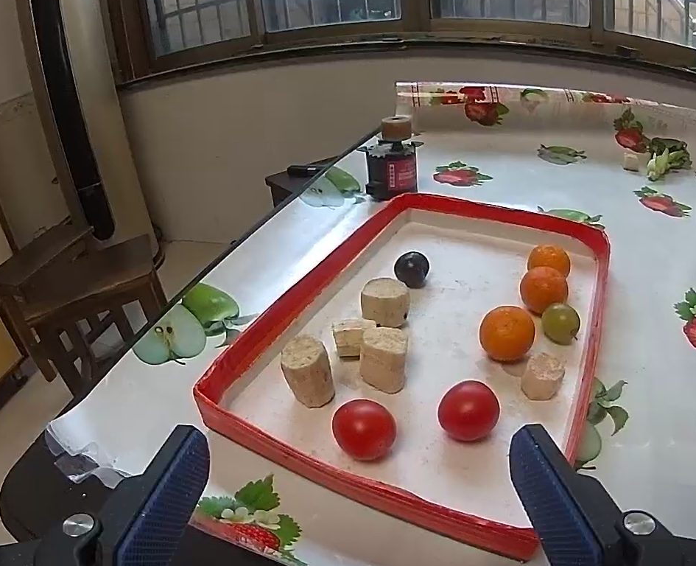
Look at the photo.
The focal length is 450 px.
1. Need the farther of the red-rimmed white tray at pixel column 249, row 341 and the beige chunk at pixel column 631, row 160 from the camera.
The beige chunk
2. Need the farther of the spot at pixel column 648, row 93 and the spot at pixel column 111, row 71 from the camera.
The spot at pixel column 111, row 71
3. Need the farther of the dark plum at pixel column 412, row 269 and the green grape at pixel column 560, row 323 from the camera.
The dark plum
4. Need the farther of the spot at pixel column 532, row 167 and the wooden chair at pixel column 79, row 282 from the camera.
The wooden chair at pixel column 79, row 282
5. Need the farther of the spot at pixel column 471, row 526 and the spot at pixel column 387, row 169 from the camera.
The spot at pixel column 387, row 169
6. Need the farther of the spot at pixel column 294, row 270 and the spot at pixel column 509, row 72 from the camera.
The spot at pixel column 509, row 72
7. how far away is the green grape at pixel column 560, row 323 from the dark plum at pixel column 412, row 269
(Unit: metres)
0.121 m
